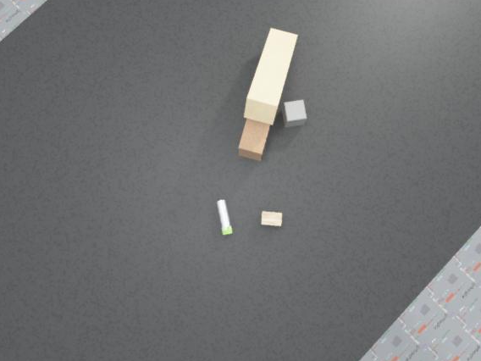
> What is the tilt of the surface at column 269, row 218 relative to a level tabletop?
0°
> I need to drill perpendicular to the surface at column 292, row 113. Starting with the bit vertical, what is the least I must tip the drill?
0°
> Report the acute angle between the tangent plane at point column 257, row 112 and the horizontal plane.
68°
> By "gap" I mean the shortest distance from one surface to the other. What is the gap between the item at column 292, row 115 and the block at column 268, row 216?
0.173m
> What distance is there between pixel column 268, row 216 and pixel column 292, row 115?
0.197m
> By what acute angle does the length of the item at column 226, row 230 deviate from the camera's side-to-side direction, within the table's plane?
78°
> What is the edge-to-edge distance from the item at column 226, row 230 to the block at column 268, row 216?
0.057m
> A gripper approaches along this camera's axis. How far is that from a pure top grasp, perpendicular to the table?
9°
